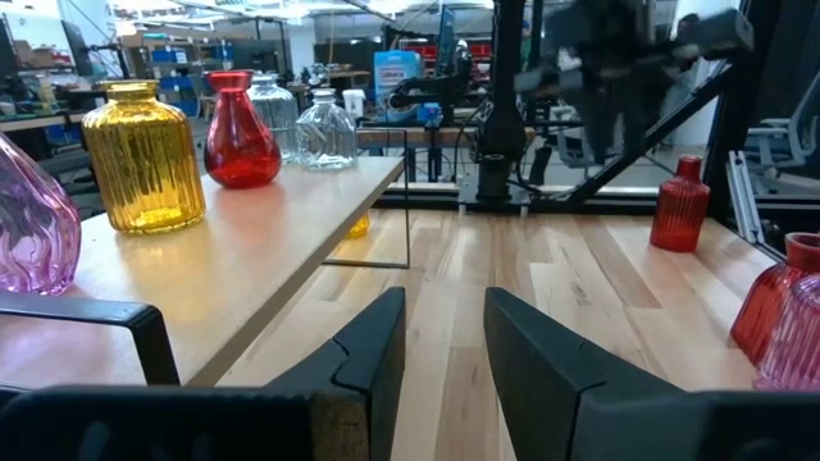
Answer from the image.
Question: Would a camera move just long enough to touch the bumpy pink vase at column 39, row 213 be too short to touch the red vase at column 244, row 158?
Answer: yes

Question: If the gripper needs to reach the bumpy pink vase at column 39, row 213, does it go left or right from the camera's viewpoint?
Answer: left

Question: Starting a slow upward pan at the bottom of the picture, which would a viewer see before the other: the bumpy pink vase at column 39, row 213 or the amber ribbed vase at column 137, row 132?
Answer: the bumpy pink vase

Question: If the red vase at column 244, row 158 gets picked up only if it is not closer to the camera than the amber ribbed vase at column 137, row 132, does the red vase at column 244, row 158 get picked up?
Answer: yes

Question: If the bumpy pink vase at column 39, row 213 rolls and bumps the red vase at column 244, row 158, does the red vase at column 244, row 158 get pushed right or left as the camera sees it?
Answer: right

